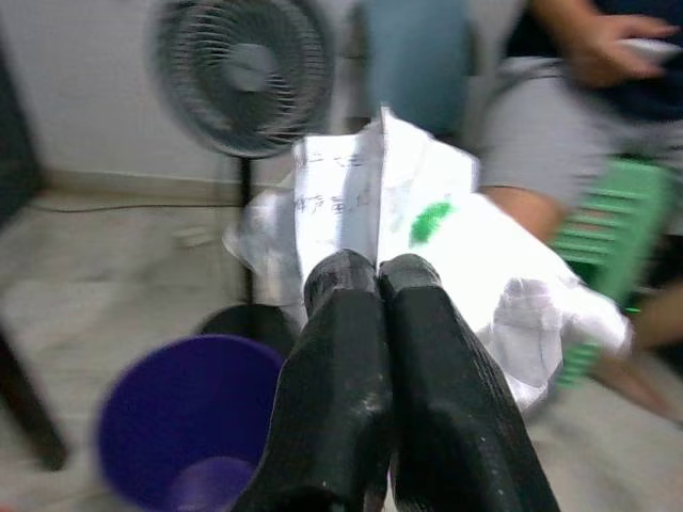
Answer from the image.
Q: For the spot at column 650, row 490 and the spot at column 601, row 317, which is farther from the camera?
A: the spot at column 650, row 490
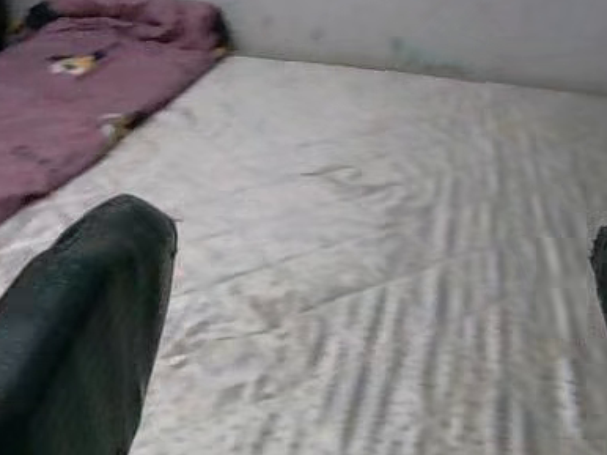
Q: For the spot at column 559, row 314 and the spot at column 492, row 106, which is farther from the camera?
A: the spot at column 492, row 106
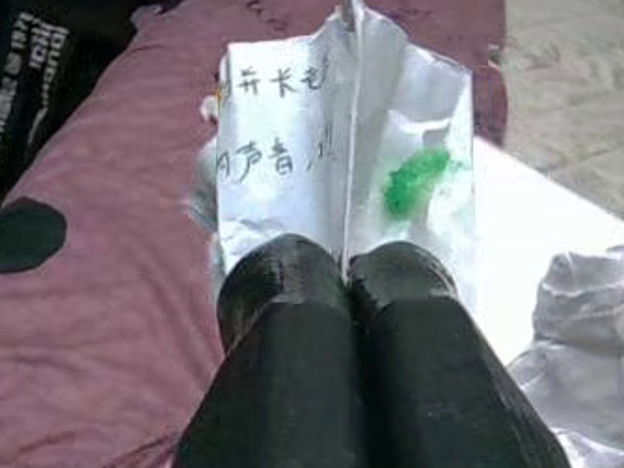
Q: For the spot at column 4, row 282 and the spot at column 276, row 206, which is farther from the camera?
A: the spot at column 4, row 282
